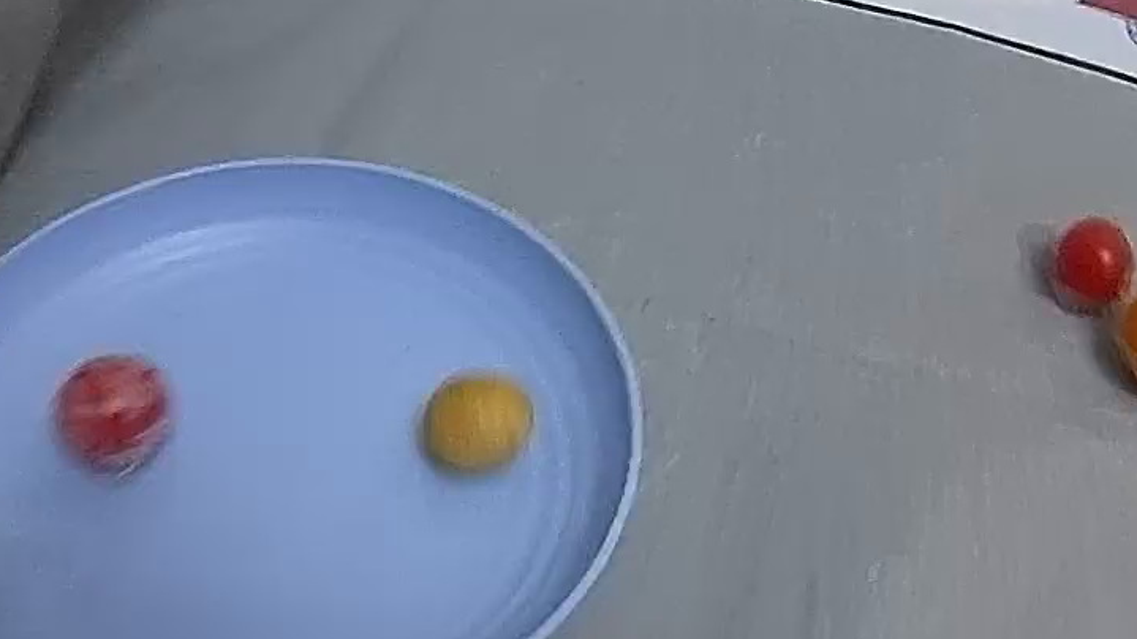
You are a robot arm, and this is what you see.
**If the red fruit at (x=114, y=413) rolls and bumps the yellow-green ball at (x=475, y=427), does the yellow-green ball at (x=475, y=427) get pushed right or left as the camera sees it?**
right

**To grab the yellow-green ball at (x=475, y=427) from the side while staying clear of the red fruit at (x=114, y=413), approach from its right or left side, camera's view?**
right

